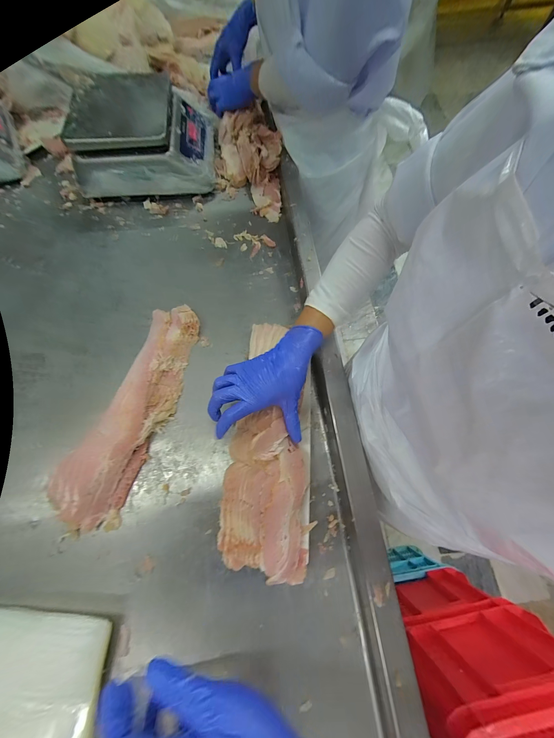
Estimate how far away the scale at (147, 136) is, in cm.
55.9
